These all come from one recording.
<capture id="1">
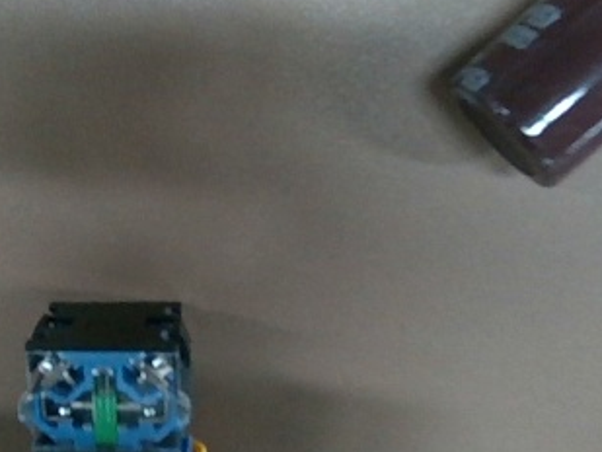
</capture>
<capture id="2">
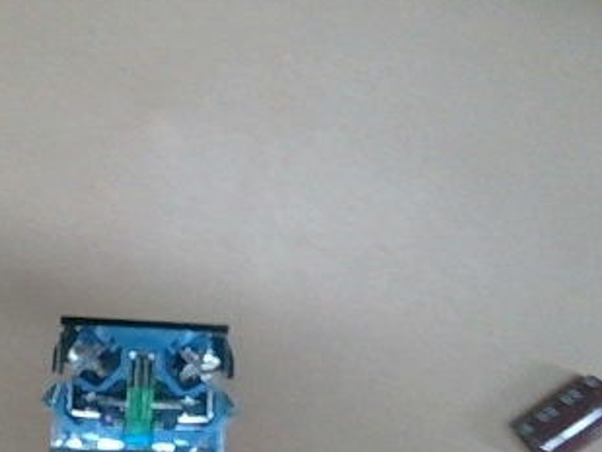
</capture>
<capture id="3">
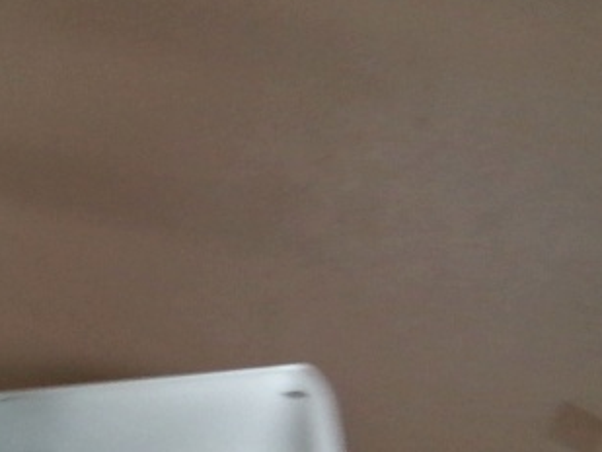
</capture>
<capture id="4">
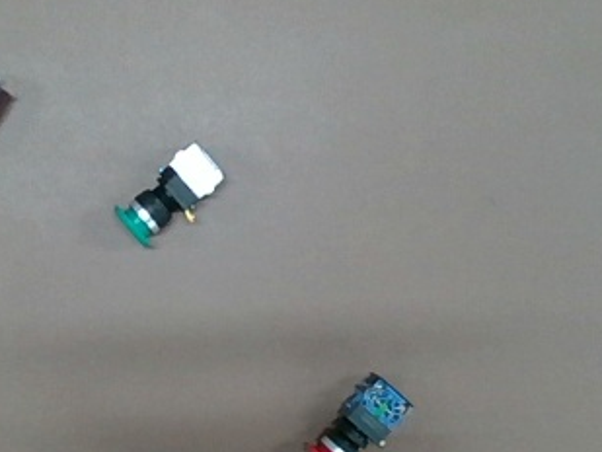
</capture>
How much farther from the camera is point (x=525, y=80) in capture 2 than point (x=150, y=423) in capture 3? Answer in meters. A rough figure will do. 0.20 m
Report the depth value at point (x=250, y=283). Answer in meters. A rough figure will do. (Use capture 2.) approximately 0.43 m
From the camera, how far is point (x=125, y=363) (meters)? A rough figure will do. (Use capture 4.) approximately 0.56 m
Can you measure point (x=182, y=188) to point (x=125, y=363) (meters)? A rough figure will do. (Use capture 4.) approximately 0.14 m
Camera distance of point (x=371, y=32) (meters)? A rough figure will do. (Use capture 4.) approximately 0.58 m
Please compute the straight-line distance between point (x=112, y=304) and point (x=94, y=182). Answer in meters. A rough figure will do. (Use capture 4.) approximately 0.09 m
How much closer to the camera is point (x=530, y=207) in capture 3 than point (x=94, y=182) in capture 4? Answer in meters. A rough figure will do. 0.09 m
